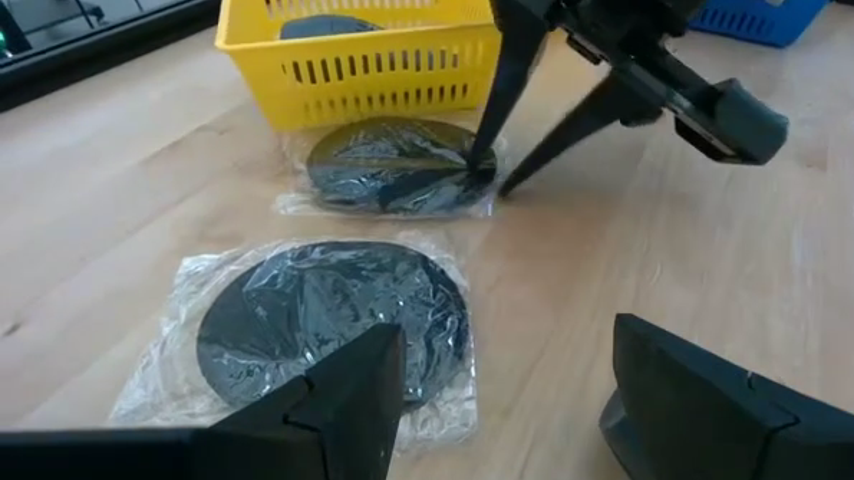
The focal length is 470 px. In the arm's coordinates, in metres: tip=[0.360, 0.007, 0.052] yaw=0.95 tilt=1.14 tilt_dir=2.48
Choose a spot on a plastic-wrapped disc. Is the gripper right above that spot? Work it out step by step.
Plastic-wrapped disc: pixel (330, 288)
Where the gripper would land: (480, 442)
Gap right in the picture ≈ -0.060 m
Gap up in the picture ≈ 0.058 m
Picture right, in the arm's axes = (cos(yaw), sin(yaw)) = (cos(0.95), sin(0.95)) = (0.582, 0.813)
Picture up, in the arm's axes = (-sin(yaw), cos(yaw)) = (-0.813, 0.582)
Move = gap right · picture right + gap up · picture up = -0.060 · (0.582, 0.813) + 0.058 · (-0.813, 0.582) = (-0.082, -0.015) m
Target = tip + move = (0.360, 0.007) + (-0.082, -0.015) = (0.278, -0.008) m
Distance to move = √((-0.082)² + (-0.015)²) = 0.083 m
Lined up (within 0.02 m)? 0.083 ≥ 0.02, so no
